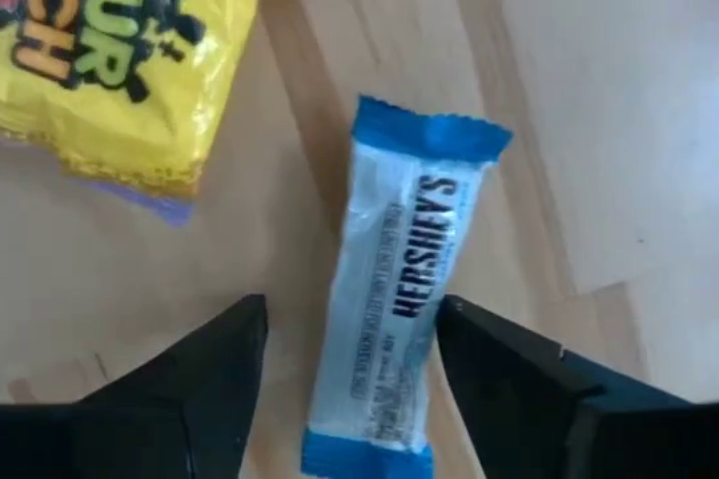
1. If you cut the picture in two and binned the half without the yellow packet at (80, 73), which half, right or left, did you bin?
right
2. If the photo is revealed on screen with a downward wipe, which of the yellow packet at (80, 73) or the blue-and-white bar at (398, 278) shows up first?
the yellow packet
